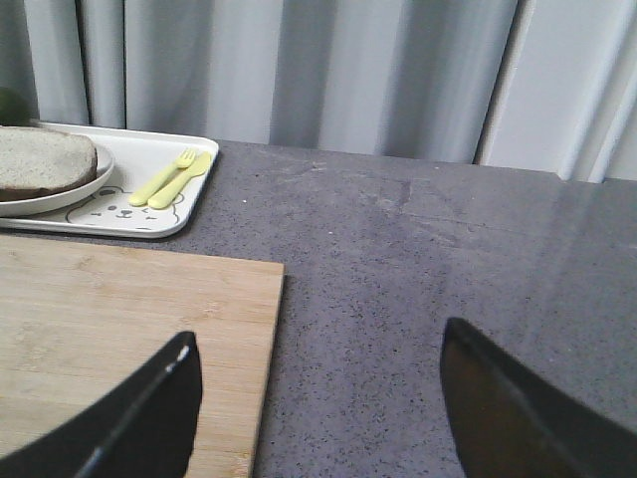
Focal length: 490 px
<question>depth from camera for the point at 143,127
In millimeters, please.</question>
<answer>773 millimeters.</answer>
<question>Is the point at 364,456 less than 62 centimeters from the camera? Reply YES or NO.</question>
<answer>YES.</answer>
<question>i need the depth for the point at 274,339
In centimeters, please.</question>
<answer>37.9 centimeters.</answer>
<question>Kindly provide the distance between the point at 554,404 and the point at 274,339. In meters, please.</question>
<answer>0.316 meters.</answer>
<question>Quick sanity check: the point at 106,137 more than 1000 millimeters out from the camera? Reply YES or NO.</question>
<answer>NO.</answer>
